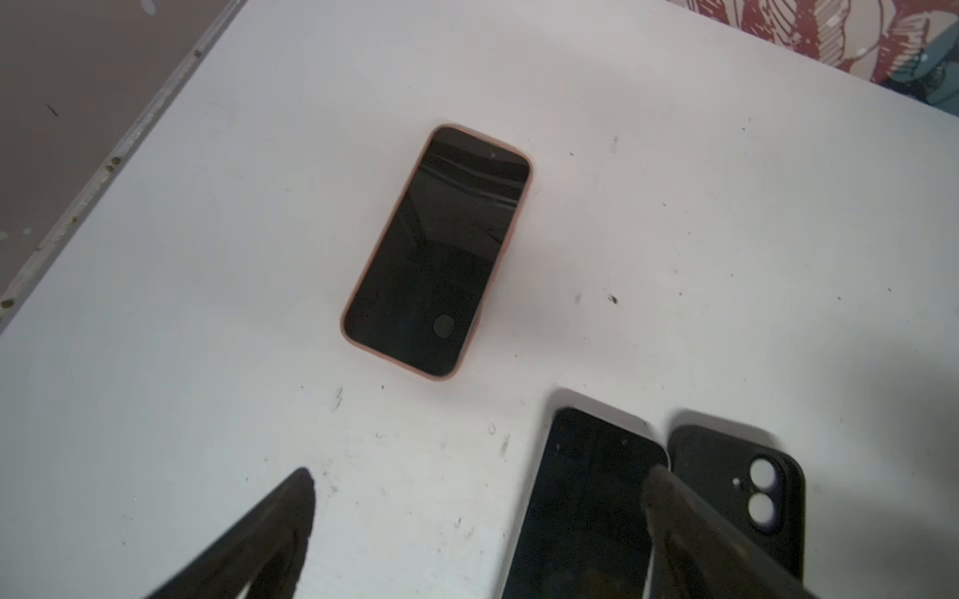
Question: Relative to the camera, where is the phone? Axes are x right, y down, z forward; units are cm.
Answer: (5.9, 10.5, 18.3)

